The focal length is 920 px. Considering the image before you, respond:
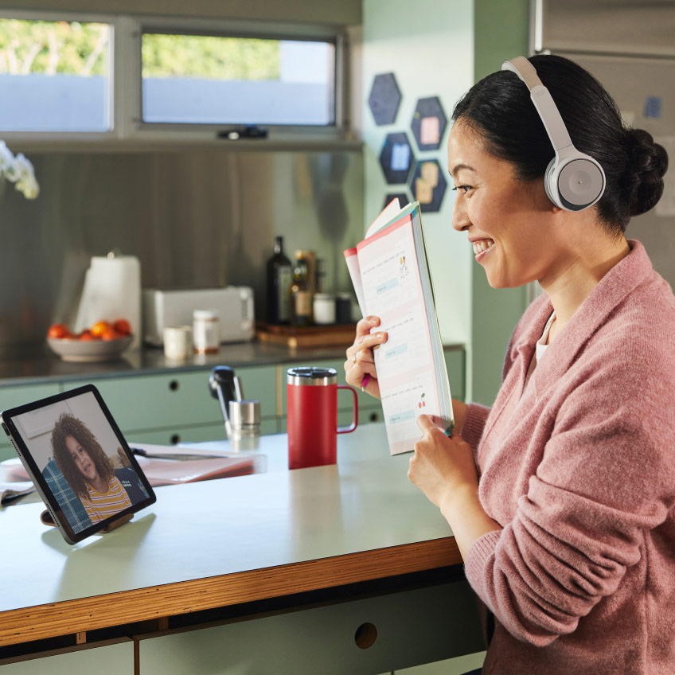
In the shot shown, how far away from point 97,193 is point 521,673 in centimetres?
290

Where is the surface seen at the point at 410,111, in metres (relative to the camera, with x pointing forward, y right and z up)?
(3.79, 0.30, 0.93)

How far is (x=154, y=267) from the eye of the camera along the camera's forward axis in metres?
3.81

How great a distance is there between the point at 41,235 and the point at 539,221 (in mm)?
2755

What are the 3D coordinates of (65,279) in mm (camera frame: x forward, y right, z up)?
(3660, -1086, 231)

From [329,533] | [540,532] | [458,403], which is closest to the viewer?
[540,532]

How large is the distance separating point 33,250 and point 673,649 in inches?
118

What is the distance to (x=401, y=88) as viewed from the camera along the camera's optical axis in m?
3.83

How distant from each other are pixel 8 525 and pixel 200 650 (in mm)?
381

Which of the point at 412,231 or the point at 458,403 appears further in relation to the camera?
the point at 458,403

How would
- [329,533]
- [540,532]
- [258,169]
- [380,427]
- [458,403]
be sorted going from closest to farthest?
[540,532]
[329,533]
[458,403]
[380,427]
[258,169]

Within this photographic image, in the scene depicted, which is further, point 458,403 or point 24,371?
point 24,371

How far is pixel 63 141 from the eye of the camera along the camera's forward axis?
3.58 m

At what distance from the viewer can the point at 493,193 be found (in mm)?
1265

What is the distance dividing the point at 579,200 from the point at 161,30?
2967 mm

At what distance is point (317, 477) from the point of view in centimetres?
165

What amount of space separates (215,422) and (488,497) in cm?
208

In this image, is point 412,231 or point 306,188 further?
point 306,188

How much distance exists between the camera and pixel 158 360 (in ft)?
11.0

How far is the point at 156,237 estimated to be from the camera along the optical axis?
3.80 m

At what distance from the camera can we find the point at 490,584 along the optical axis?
116 cm

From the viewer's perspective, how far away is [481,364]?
3605 millimetres

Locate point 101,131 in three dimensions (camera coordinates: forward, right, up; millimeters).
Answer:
(3684, -949, 827)
